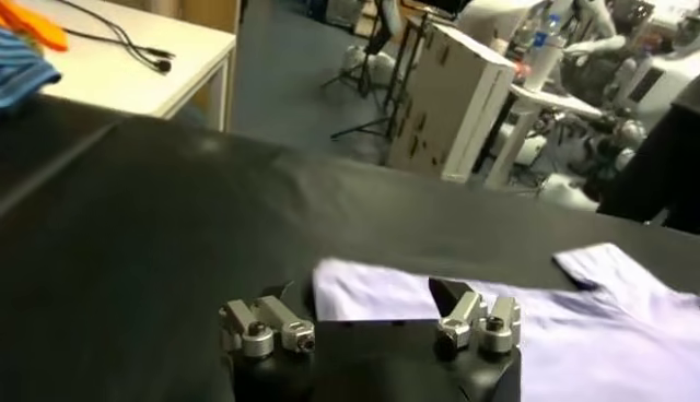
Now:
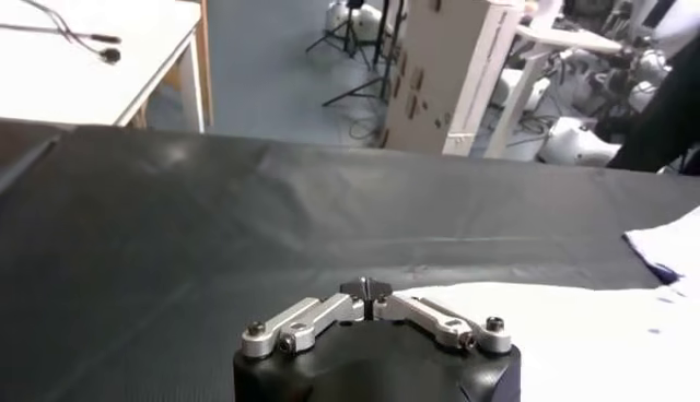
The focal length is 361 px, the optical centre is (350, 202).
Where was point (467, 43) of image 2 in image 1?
[465, 94]
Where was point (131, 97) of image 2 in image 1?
[174, 100]
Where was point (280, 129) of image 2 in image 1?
hidden
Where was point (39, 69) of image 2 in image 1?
[105, 71]
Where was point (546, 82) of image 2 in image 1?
[542, 140]
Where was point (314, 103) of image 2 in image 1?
[324, 134]
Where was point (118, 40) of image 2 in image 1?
[168, 55]
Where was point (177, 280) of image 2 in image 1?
[203, 231]
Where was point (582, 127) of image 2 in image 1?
[571, 184]
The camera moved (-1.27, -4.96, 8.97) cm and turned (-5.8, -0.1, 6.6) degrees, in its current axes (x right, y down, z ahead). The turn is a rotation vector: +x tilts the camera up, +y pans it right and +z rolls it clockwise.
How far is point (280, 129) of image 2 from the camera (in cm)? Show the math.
Same point in image 1: hidden, so can't triangulate
Depth ≈ 199.7 cm
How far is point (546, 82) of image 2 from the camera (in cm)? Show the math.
Same point in image 1: (542, 140)
Lens distortion: small
Without the rotation = (542, 140) rotated by (5.8, 0.1, -6.6) degrees = (537, 79)
Parallax in x = 537 − 546 = -9 px, too small to triangulate
Depth ≈ 267.7 cm
